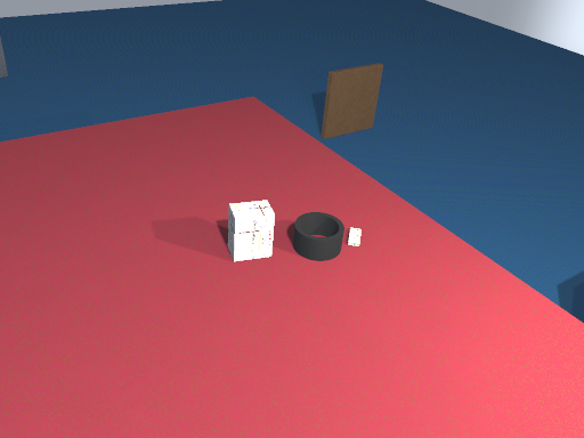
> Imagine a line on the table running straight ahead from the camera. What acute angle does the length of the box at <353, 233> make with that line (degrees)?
6
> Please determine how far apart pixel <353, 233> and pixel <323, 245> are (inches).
4.4
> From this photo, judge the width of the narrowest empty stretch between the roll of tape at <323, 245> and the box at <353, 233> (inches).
0.6
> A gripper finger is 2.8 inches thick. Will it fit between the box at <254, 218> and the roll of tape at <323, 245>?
no
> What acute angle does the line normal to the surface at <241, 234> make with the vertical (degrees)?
90
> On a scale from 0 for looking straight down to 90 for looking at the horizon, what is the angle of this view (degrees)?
56
